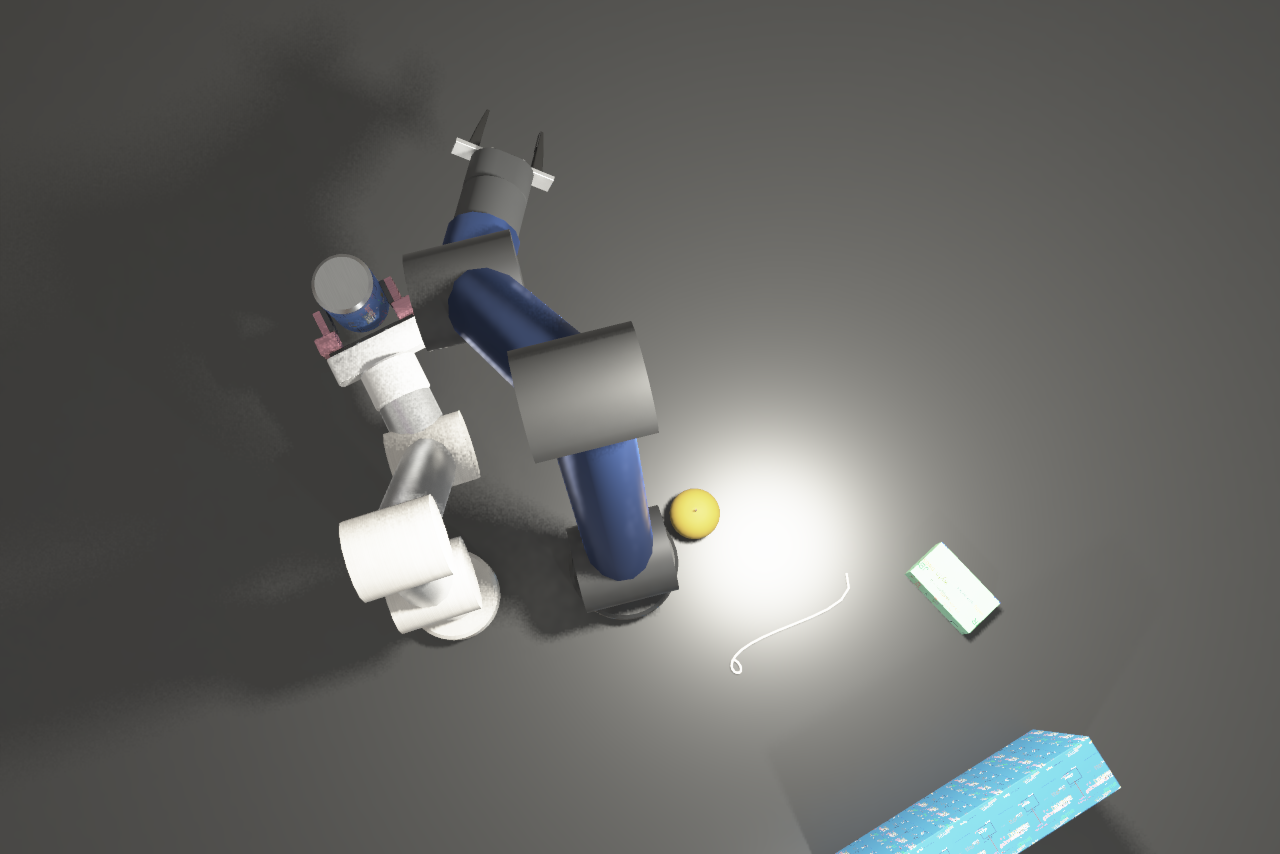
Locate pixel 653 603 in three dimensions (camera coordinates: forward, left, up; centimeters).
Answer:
(148.9, -1.6, -20.5)

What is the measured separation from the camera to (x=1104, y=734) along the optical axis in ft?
4.90

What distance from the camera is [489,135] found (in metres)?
1.64

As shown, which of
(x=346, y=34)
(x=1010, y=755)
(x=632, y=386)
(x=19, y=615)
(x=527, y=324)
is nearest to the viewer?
(x=632, y=386)

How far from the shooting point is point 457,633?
1.48 metres

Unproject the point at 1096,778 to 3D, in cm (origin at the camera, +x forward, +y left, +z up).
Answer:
(129.6, -46.1, -35.5)

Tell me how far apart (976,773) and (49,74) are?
1.44 meters

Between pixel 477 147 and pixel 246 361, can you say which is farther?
pixel 246 361

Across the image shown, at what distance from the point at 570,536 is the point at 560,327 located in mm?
376

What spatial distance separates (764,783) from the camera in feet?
4.87

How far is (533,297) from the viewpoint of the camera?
116.3 centimetres

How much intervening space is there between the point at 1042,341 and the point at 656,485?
50.9 centimetres

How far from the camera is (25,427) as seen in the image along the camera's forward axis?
157.0 centimetres

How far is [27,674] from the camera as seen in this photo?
1512 mm

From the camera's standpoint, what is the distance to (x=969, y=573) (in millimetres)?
1493

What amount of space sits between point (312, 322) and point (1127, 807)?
112.7cm
